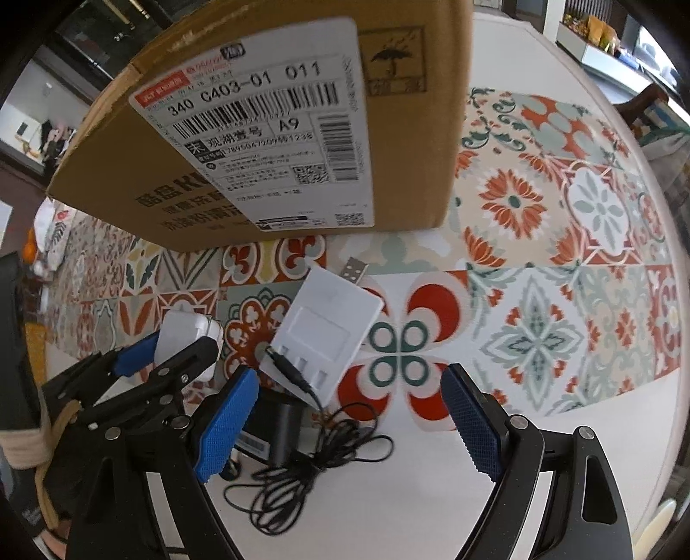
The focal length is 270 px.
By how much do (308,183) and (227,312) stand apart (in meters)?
0.12

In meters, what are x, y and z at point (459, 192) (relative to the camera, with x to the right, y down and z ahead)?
(0.077, -0.074, 0.165)

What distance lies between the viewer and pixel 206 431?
0.07 metres

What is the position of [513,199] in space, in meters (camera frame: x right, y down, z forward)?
(0.118, -0.070, 0.155)

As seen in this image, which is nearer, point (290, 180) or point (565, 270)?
point (290, 180)

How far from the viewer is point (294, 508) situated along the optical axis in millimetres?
128

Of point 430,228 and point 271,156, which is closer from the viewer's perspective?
point 271,156

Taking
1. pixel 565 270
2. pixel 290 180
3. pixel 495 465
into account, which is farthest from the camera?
pixel 565 270

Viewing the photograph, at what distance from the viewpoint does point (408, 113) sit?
6.9 centimetres

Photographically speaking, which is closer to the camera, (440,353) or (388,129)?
(388,129)

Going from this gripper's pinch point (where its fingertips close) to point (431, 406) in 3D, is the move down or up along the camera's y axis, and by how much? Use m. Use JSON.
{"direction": "down", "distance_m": 0.030}

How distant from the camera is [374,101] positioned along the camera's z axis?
65 mm

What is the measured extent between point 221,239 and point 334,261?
0.09 m

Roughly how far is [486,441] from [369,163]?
11.1 centimetres

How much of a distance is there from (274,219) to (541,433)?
6.62 inches

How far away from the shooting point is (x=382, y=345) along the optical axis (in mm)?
159

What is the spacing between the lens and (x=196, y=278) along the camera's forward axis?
204 mm

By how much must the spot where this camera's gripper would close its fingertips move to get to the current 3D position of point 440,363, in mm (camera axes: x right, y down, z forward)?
(54, 3, 20)

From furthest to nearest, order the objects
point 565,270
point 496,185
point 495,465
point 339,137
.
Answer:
1. point 496,185
2. point 565,270
3. point 339,137
4. point 495,465

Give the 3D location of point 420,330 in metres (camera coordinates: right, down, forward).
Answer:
(0.043, 0.020, 0.156)

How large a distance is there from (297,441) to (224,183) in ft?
0.49

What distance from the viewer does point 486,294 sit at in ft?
0.49

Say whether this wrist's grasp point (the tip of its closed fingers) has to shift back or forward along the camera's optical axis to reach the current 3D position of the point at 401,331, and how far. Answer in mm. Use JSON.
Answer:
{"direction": "forward", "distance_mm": 29}

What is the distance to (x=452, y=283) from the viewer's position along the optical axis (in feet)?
0.51

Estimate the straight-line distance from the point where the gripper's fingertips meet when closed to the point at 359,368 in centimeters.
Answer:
3.2

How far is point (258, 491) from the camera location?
0.16m

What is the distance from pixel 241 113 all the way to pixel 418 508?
0.23 m
